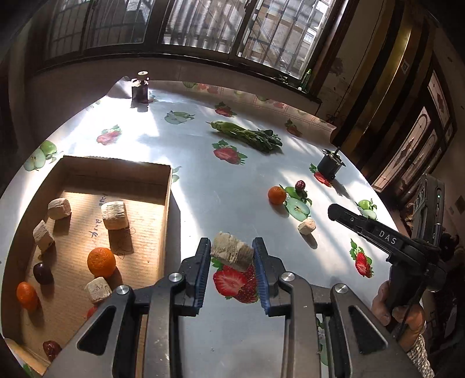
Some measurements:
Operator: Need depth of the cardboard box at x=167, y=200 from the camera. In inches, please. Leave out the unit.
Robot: 7.9
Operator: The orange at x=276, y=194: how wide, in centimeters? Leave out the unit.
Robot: 3.3
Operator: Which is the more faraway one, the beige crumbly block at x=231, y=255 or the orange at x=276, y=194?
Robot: orange
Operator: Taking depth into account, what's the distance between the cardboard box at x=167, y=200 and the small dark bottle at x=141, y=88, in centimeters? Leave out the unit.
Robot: 46.7
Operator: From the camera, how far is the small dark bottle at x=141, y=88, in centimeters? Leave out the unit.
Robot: 43.7
